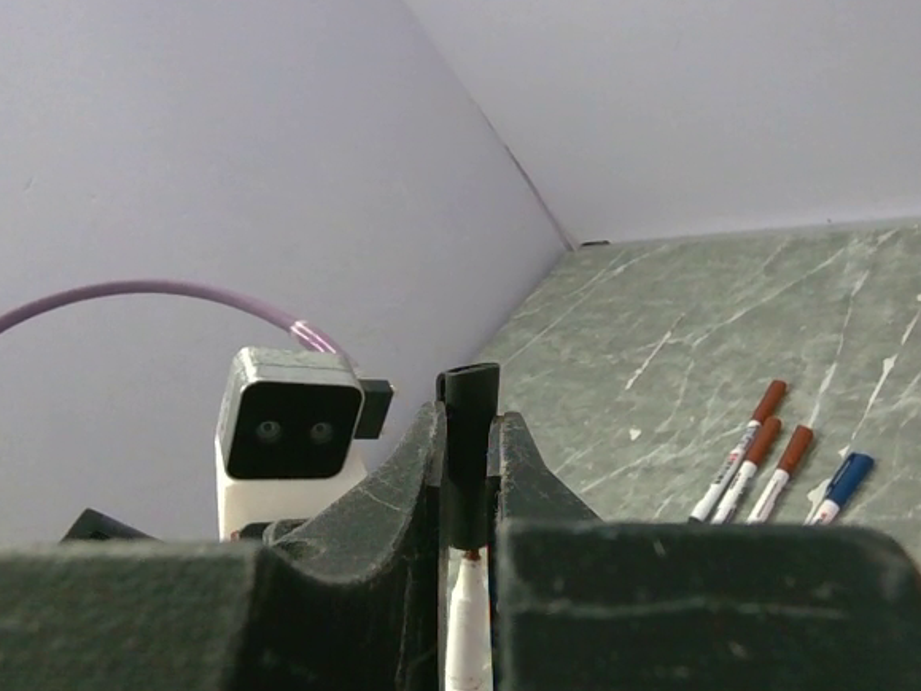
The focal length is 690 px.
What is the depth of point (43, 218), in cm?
62.7
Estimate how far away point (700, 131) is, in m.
0.706
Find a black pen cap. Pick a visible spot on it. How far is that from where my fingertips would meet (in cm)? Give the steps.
Where the fingertips would meet: pixel (480, 429), depth ≈ 14.9 cm
Black pen cap: pixel (466, 417), depth ≈ 14.5 cm
Forward = object depth − fingertip depth = 14.5 − 14.9 = -0.4 cm
Right of the fingertips ≈ -0.3 cm
Down from the fingertips ≈ -0.3 cm
Straight-line distance = √(forward² + right² + down²) = √((-0.4)² + (-0.3)² + (-0.3)²) = 0.6 cm
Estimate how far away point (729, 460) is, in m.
0.512
